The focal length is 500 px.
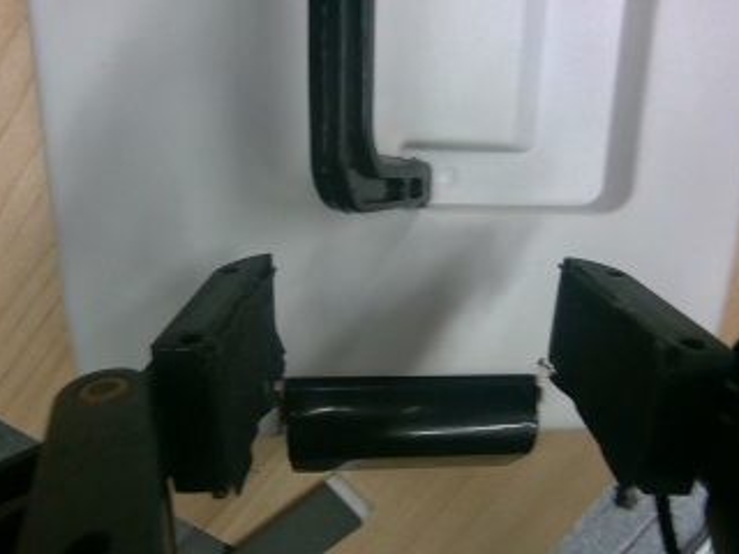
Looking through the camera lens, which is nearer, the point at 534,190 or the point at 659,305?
the point at 659,305

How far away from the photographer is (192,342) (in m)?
0.07

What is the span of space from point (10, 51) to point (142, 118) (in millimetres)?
51

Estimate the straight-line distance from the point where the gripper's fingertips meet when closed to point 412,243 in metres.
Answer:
0.02

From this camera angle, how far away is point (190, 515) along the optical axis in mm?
164

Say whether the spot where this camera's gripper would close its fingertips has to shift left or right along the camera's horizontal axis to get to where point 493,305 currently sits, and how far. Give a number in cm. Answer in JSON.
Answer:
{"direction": "right", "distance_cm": 2.3}

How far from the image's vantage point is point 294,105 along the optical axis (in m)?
0.12

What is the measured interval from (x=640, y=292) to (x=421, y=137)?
0.06 meters

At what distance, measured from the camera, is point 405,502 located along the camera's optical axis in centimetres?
17.0

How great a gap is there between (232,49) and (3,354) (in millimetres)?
114

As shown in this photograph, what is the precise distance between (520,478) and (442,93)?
129mm

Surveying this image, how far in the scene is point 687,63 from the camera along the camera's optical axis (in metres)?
0.12

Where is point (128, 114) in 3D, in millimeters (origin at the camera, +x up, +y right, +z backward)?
(38, -57, -117)

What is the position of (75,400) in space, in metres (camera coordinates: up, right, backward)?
(-0.017, -0.040, -0.067)

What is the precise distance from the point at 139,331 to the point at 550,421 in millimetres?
113

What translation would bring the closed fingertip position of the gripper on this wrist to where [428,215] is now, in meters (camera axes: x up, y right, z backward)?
(0.023, 0.005, -0.014)

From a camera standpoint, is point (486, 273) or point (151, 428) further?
point (486, 273)

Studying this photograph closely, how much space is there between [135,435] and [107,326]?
0.08 m

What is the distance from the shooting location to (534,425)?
136 millimetres

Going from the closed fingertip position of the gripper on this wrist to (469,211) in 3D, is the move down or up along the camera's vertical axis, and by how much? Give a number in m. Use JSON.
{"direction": "up", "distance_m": 0.024}

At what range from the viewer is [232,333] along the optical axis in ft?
0.25

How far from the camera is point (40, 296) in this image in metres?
0.15

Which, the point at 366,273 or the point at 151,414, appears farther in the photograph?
the point at 366,273

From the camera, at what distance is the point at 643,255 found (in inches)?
5.23

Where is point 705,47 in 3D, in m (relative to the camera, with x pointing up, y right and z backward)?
(0.056, 0.082, -0.122)
